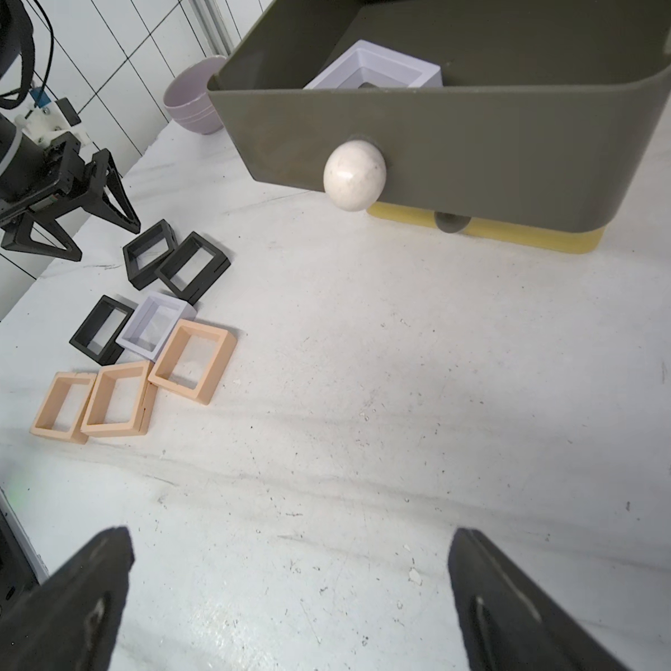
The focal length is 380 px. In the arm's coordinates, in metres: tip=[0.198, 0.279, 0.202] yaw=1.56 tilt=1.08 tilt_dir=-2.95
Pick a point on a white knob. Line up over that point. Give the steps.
White knob: pixel (354, 173)
Where the gripper would land: (394, 583)
Gap right in the image ≈ 0.027 m (measured in the arm's xy plane; from this camera angle, the point appears left of the landing spot)
Gap up in the image ≈ 0.135 m
Image right, in the arm's axes = (cos(yaw), sin(yaw)) = (cos(1.56), sin(1.56)) = (0.011, 1.000)
Image up, in the arm's axes = (-sin(yaw), cos(yaw)) = (-1.000, 0.011)
Move = gap right * image right + gap up * image up = 0.027 * (0.011, 1.000) + 0.135 * (-1.000, 0.011) = (-0.135, 0.028) m
New position = tip + move = (0.198, 0.279) + (-0.135, 0.028) = (0.063, 0.307) m
Length of the move = sqrt((-0.135)^2 + 0.028^2) = 0.138 m
Lined up before the move (within 0.02 m)? 0.138 >= 0.02, so no
